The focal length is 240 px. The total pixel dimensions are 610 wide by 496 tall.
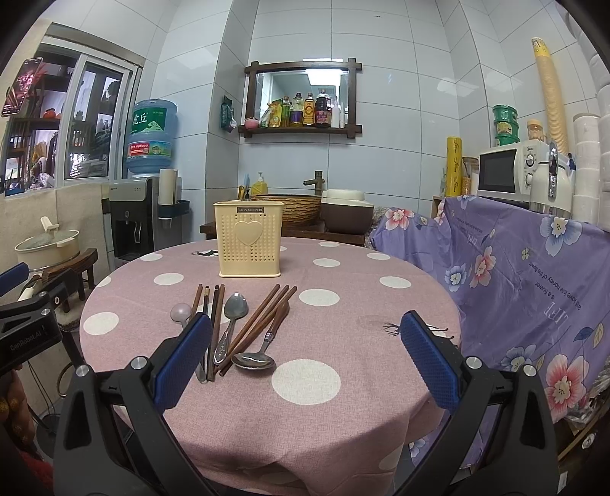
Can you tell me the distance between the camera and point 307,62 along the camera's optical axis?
3.835 ft

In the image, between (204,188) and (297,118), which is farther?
(297,118)

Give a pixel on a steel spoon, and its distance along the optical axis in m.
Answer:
(232, 324), 0.305 m

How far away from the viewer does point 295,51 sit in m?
1.200

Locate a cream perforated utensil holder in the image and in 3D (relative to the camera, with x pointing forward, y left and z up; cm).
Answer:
[249, 239], at (46.3, 11.2, 1.5)

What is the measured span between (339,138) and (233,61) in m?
0.866

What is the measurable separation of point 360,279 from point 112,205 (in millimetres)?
1208

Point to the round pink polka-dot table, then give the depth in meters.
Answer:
(343, 328), 0.315 meters

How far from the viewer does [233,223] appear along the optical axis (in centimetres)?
44.9

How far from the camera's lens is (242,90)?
1295mm

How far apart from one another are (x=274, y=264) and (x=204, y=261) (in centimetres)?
21.4

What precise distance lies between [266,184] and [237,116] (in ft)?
1.661

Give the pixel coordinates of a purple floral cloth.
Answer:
(533,275)

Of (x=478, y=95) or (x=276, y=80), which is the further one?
(x=276, y=80)

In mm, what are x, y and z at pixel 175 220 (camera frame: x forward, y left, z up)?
(1090, 683, 134)

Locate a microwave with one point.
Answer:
[511, 172]

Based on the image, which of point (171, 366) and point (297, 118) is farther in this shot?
point (297, 118)

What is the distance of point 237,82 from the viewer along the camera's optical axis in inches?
47.22

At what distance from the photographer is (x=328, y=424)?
0.520ft

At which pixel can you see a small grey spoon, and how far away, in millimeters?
(181, 313), 299 millimeters

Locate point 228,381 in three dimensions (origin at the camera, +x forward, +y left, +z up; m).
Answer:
(0.203, 0.079, -0.139)

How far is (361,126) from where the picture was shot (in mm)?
1262

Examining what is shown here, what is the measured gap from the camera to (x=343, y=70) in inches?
46.88
